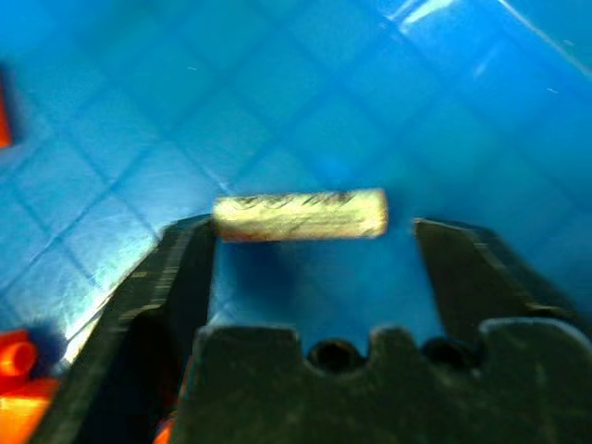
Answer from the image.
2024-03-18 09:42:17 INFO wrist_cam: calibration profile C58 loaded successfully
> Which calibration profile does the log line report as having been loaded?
The log line reports that calibration profile C58 was loaded.
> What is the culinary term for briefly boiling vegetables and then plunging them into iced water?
Blanching
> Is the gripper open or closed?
Open
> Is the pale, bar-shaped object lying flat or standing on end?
Lying flat
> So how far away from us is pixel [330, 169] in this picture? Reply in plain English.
0.113 meters or so.
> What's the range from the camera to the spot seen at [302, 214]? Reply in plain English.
Depth: 0.103 meters.
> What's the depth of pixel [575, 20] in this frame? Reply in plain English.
Pixel [575, 20] sits about 0.108 meters away.
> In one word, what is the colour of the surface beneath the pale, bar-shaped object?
Blue
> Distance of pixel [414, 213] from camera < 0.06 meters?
no
